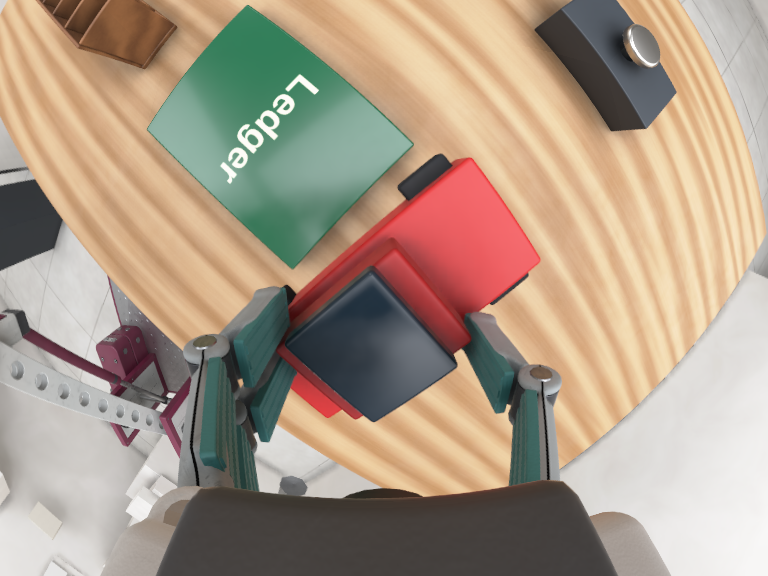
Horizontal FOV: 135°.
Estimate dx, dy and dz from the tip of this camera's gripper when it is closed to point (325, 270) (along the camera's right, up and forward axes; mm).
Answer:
(-26, 33, 26)

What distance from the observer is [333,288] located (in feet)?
0.441

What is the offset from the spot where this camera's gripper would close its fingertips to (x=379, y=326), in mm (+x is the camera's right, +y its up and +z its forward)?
(1, 11, -16)

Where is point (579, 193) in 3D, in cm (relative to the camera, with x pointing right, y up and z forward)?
(21.0, 10.2, 29.7)

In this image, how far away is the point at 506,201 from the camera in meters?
0.301

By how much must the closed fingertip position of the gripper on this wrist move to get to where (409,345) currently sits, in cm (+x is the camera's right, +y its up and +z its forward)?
(1.2, 0.4, -1.3)

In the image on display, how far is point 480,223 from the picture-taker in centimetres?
13.4

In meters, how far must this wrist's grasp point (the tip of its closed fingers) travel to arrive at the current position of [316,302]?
0.033

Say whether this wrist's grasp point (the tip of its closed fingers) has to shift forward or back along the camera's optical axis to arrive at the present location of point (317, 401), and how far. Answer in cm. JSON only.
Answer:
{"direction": "forward", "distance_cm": 3.4}

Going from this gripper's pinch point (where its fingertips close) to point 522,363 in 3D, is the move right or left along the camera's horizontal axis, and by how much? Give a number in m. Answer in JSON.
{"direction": "right", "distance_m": 0.049}

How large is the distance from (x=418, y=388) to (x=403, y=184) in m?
0.087

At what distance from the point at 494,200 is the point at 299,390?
13.3cm

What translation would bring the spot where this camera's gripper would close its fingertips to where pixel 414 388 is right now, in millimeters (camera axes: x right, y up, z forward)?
(15, -15, -7)

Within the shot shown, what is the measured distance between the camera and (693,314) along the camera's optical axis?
0.357m

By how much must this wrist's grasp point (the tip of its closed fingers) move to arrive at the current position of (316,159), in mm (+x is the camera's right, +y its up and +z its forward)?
(-56, 136, 133)

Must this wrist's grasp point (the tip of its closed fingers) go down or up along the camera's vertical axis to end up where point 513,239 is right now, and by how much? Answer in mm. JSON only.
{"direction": "up", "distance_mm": 46}

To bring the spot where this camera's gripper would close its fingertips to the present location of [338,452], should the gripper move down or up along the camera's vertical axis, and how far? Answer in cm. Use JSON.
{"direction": "down", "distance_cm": 20.4}

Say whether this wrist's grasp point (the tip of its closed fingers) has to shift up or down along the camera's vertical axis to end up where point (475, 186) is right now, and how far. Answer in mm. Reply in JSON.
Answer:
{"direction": "up", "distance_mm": 67}

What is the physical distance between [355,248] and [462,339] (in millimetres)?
60

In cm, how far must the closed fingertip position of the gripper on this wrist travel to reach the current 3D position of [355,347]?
1.6
